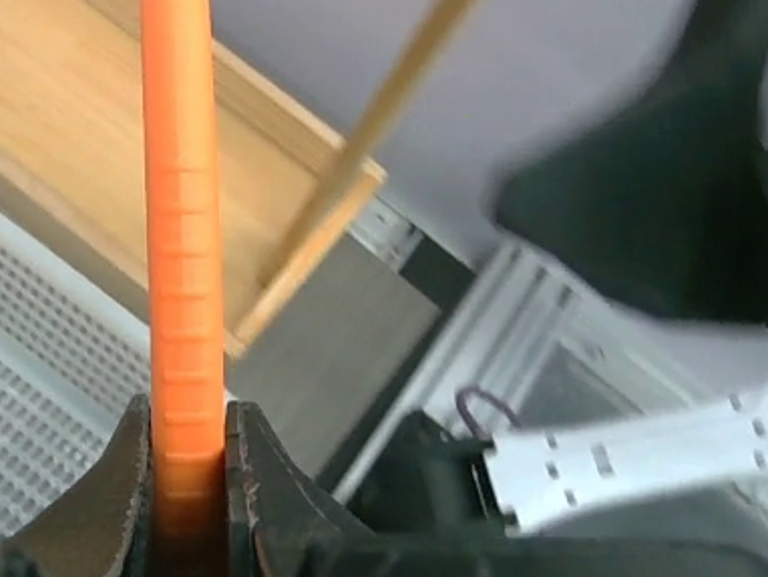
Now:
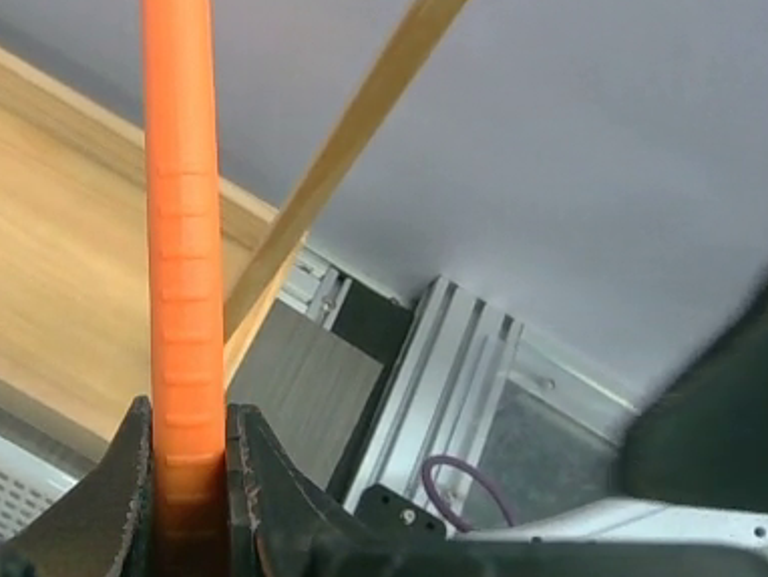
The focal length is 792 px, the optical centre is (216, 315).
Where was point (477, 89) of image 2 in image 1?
[559, 52]
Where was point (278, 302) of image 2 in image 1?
[348, 237]
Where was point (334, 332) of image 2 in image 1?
[401, 275]
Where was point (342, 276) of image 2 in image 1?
[413, 229]
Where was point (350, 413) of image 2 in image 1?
[402, 345]
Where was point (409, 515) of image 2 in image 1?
[446, 441]
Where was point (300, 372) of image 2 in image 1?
[361, 302]
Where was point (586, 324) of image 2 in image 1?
hidden
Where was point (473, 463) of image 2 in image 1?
[513, 407]
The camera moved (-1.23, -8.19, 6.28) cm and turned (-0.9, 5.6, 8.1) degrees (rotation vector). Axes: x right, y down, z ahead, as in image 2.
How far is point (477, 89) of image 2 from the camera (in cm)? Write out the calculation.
In image 1: (559, 52)
Lens distortion: small
Without the rotation = (559, 52) rotated by (0.9, -5.6, -8.1) degrees = (433, 8)
Disparity in y = 8 − 89 = -81 px
Pixels from centre = 8 − 315 = -307 px
Depth = (focal length × move down − pixels from centre × move ahead) ÷ disparity = (792 × (-8.19) − (-307) × 6.28) ÷ (-81) = (-6486.48 − (-1927.96)) ÷ (-81) = -4558.52 ÷ (-81) = 56.3 cm
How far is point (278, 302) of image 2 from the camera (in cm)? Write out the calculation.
In image 1: (348, 237)
Lens distortion: small
Without the rotation = (348, 237) rotated by (0.9, -5.6, -8.1) degrees = (257, 213)
Disparity in y = 213 − 302 = -89 px
Pixels from centre = 213 − 315 = -102 px
Depth = (focal length × move down − pixels from centre × move ahead) ÷ disparity = (792 × (-8.19) − (-102) × 6.28) ÷ (-89) = (-6486.48 − (-640.56)) ÷ (-89) = -5845.92 ÷ (-89) = 65.7 cm
